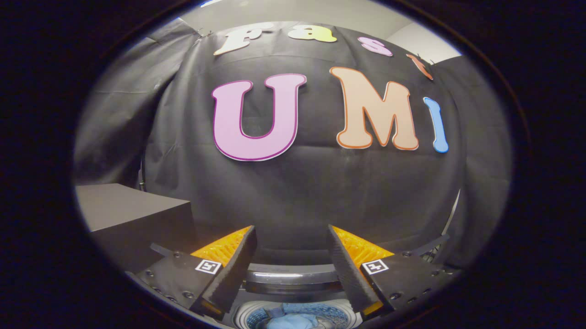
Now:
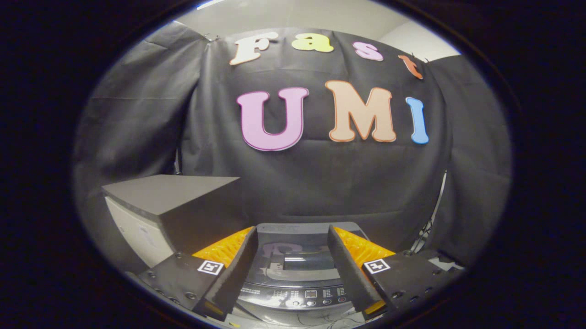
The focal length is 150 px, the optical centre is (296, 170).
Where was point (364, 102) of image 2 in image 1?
[381, 97]
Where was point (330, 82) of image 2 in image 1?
[336, 69]
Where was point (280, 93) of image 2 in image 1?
[267, 81]
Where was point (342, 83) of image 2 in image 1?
[351, 71]
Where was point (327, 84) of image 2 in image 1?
[331, 70]
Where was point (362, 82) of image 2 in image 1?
[374, 74]
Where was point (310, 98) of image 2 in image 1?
[308, 87]
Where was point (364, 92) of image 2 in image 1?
[378, 85]
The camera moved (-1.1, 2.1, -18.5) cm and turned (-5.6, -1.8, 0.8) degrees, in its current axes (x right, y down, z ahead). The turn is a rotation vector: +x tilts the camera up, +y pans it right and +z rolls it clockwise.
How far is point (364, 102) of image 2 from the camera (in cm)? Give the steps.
Same point in image 1: (381, 97)
Lens distortion: too large to triangulate
Depth by eye ~ 52.7 cm
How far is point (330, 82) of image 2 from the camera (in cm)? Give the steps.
Same point in image 1: (336, 69)
Lens distortion: too large to triangulate
Depth by eye ~ 51.4 cm
